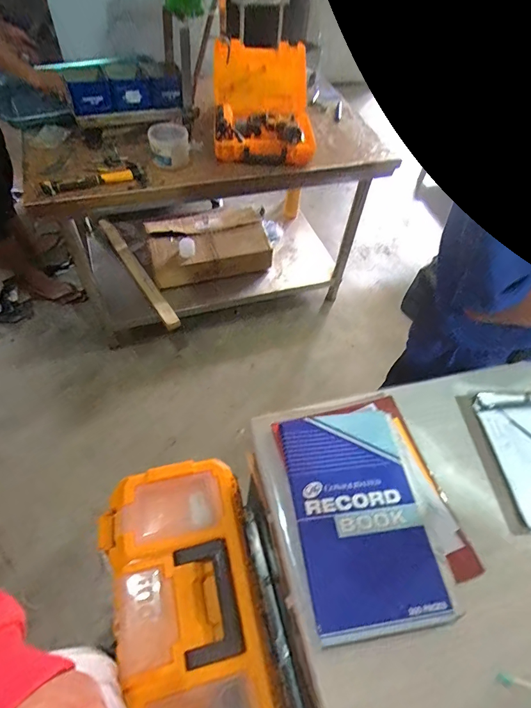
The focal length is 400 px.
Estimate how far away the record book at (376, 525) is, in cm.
54.8
